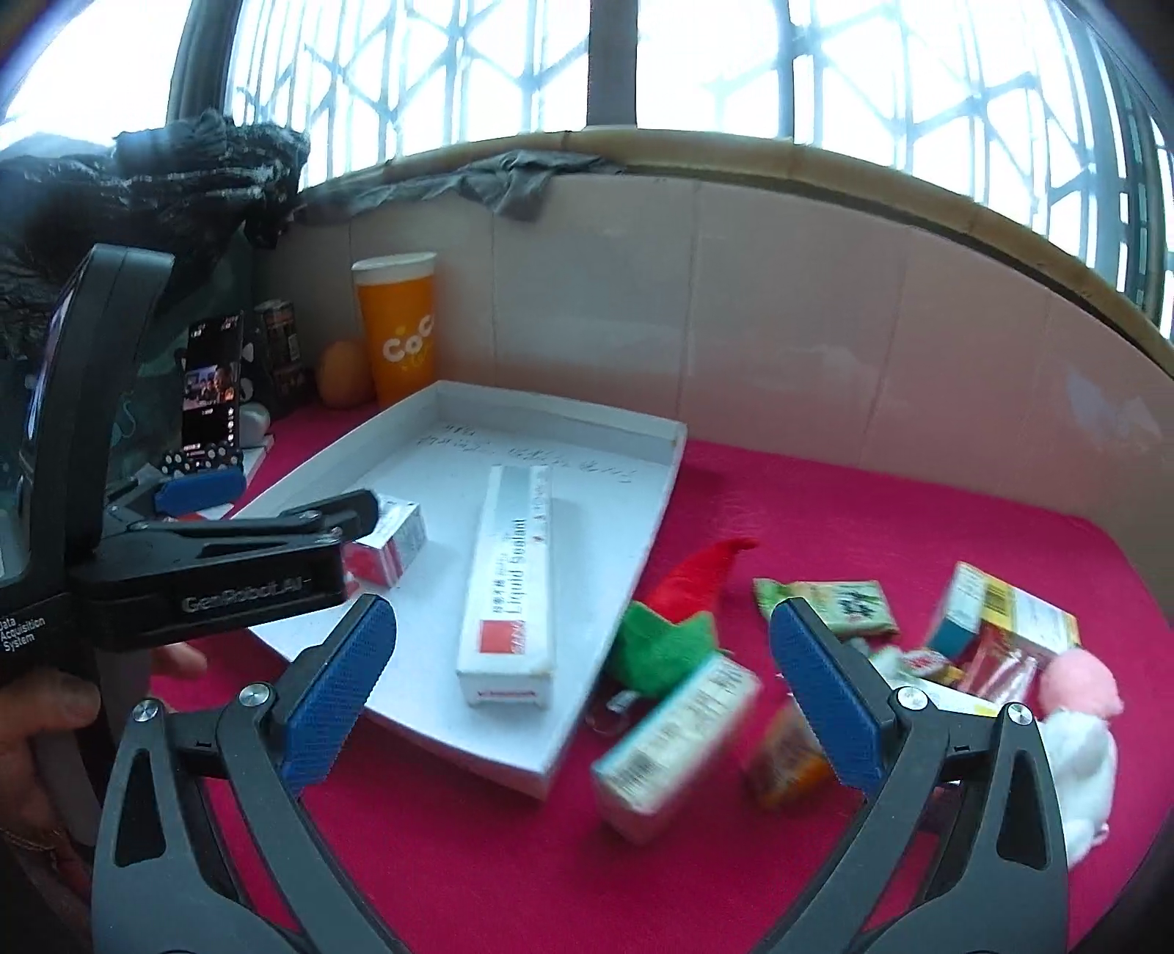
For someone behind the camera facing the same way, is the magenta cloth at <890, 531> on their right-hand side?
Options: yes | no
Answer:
yes
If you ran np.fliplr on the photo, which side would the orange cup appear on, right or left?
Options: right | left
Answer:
right
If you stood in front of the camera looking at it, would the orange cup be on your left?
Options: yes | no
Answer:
no
